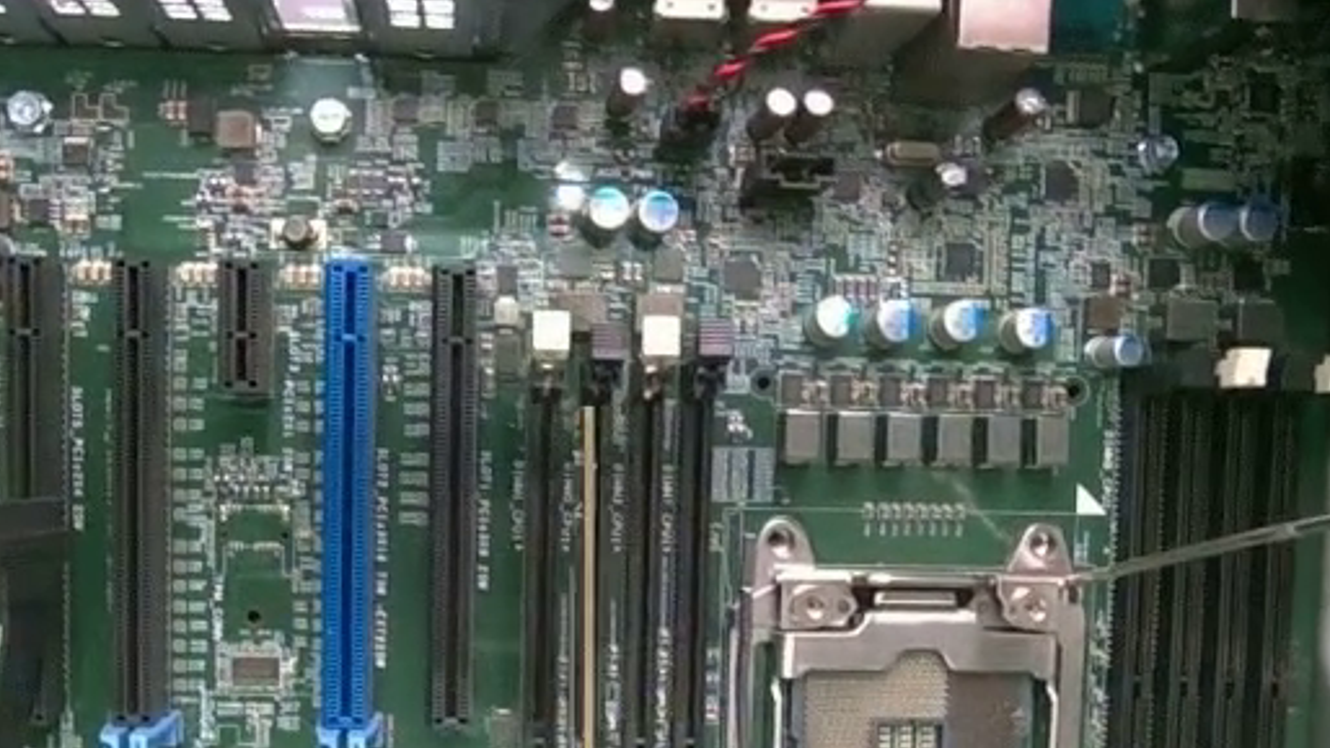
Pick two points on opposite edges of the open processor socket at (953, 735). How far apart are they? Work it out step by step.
Physical size ≈ 6.6 cm
Opposite edges: (773, 730), (1079, 739)
Size in the image = sqrt((1079 - 773)^2 + (739 - 730)^2) = 306 px
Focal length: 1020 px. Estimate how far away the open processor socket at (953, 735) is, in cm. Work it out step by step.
Distance from the camera = focal length * physical size / size in the image = 1020 * 6.6 / 306 = 22.0 cm
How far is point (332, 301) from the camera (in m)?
0.19
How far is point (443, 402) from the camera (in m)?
0.20
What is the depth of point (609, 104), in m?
0.20
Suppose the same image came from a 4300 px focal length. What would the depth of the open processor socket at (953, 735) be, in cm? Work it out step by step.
Distance from the camera = focal length * physical size / size in the image = 4300 * 6.6 / 306 = 92.7 cm
